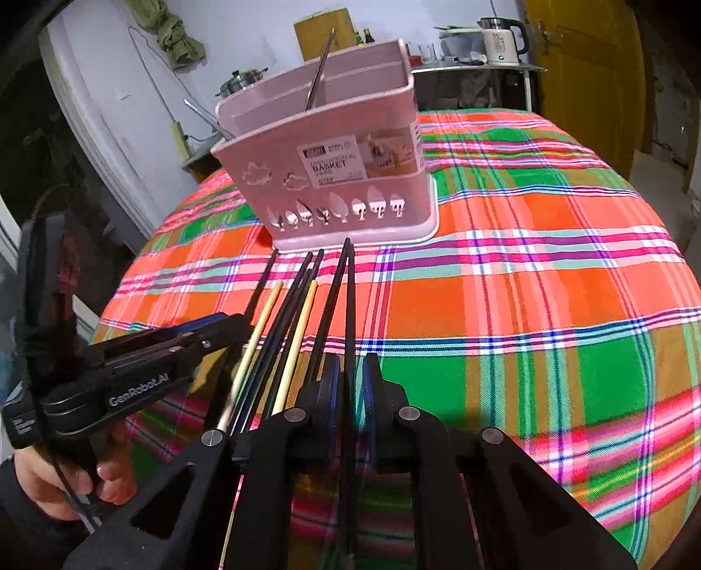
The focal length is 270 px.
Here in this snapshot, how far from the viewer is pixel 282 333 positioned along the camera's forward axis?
17.3 centimetres

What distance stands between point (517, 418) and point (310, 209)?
18.6 centimetres

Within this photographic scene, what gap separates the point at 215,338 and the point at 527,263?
0.201m

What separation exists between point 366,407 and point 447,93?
5.103 ft

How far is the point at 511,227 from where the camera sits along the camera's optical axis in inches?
6.48

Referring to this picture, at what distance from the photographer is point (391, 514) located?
0.296 feet

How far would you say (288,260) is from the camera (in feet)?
0.720

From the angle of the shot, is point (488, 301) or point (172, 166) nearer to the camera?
point (488, 301)

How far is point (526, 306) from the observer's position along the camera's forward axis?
12.8 cm

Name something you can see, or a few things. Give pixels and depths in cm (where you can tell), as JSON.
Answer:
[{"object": "pink utensil basket", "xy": [332, 166], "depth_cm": 15.6}, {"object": "kettle", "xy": [500, 39]}]

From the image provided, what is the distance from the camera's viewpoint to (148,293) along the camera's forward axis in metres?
0.275

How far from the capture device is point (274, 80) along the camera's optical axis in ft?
0.582

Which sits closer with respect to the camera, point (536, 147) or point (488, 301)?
point (488, 301)

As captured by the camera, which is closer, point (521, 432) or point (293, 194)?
point (521, 432)

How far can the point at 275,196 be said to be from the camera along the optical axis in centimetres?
18.6

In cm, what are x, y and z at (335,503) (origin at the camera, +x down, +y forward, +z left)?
(9.9, 10.0, 0.6)

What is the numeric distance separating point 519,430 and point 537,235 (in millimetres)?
131

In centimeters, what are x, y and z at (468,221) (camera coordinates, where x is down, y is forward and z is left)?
(-5.4, 18.1, -8.9)
